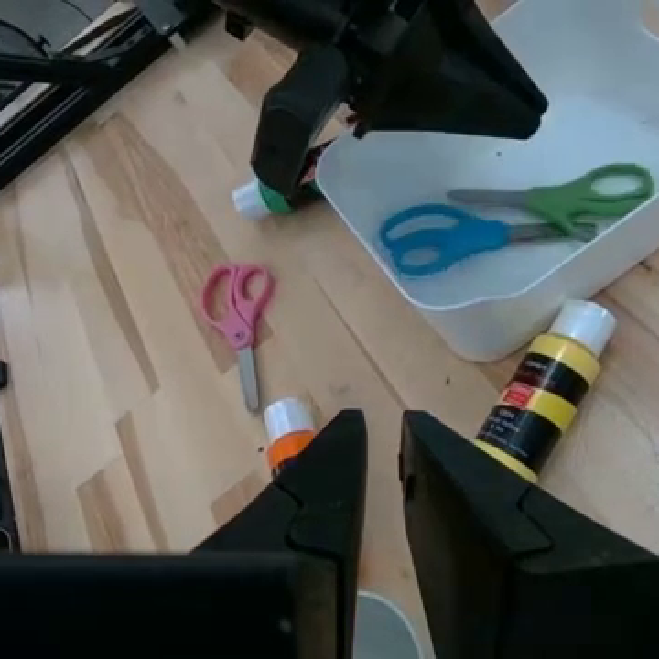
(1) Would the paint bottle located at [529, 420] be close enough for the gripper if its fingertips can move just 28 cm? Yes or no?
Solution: yes
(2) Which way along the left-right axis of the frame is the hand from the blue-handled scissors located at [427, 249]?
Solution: left
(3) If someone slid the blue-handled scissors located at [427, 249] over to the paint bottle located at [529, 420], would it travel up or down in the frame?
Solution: down
